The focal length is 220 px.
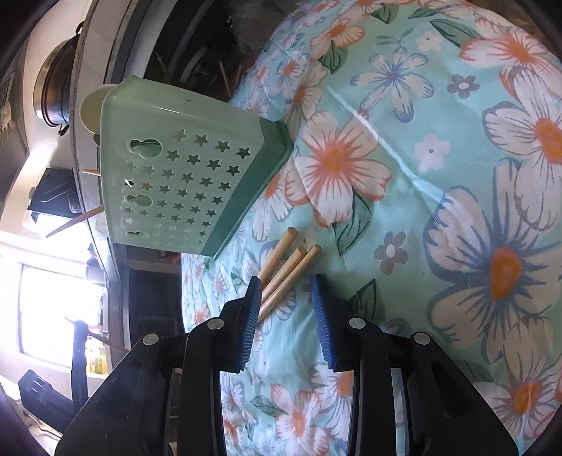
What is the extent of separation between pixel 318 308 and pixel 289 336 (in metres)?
0.041

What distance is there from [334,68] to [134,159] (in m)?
0.152

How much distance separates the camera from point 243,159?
150 mm

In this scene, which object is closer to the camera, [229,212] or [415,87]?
[415,87]

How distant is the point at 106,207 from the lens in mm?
146

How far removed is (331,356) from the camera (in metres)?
0.065

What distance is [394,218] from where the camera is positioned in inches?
3.30

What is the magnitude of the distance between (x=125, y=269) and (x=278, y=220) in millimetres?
996

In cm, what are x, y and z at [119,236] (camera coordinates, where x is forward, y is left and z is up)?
(18.3, 18.2, -0.6)

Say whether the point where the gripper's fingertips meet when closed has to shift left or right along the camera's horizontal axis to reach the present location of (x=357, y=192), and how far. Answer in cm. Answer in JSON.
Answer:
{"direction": "right", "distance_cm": 3.2}

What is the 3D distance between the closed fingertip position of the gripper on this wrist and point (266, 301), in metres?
0.020

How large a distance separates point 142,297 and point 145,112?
50.55 inches

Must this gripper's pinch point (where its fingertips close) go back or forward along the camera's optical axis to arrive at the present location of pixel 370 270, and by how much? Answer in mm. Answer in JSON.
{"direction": "back", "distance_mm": 41}

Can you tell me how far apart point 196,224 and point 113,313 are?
1028 millimetres

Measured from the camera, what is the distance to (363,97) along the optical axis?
3.79 inches

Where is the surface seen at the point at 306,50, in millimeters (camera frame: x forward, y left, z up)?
(140, -17, 158)

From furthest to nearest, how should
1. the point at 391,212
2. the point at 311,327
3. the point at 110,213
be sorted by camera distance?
the point at 110,213, the point at 311,327, the point at 391,212

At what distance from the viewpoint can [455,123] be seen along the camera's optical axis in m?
0.062

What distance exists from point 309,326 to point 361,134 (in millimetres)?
105

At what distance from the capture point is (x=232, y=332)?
0.075 m

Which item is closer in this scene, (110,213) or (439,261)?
(439,261)

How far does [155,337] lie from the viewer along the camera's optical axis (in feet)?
0.212

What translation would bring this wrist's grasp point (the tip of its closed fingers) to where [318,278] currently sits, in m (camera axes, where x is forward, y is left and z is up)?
(-0.024, -0.015, 0.012)

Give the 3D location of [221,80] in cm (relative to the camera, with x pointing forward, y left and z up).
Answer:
(46.5, 18.0, 41.1)

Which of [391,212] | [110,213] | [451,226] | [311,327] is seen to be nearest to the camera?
[451,226]

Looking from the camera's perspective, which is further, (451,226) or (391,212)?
(391,212)

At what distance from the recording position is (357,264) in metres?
0.094
